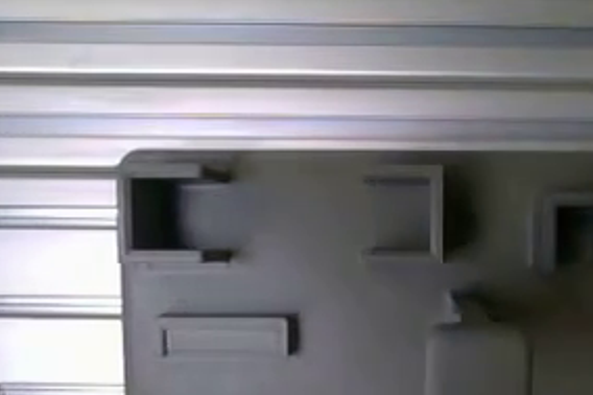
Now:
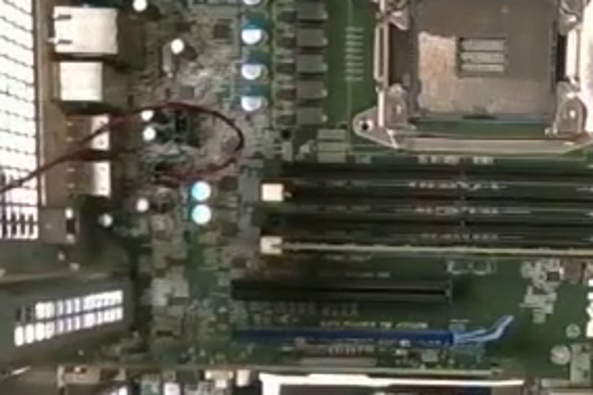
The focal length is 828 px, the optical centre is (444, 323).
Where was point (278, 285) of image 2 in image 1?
out of view
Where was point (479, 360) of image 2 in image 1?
out of view
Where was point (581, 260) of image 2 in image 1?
out of view
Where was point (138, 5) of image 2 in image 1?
out of view
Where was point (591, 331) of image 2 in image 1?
out of view
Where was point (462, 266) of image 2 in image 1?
out of view
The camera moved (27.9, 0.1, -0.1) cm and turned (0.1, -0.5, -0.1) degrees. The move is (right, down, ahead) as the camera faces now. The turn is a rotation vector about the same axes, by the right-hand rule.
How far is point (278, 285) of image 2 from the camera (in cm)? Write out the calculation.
In image 1: out of view, so can't triangulate
Depth ≈ 33.8 cm
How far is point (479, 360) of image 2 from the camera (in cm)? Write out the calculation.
In image 1: out of view, so can't triangulate
Depth ≈ 34.3 cm
